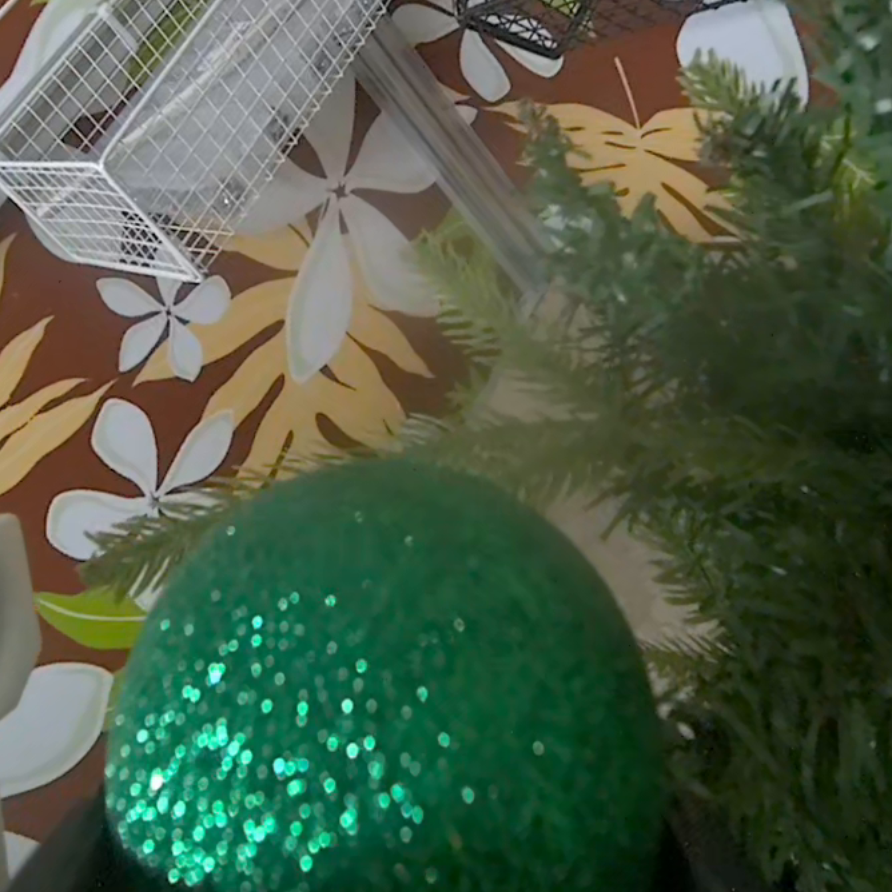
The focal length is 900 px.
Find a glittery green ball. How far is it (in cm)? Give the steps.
Location: (391, 773)
Endpoints: (130, 856), (656, 712)
Size in the image = sqrt((656 - 130)^2 + (856 - 712)^2) = 545 px
Actual size: about 5.0 cm
Distance from the camera = focal length * actual size / size in the image = 900 * 5.0 / 545 = 8.3 cm
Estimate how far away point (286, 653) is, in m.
0.082
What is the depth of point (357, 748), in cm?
7.8
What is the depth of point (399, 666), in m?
0.080
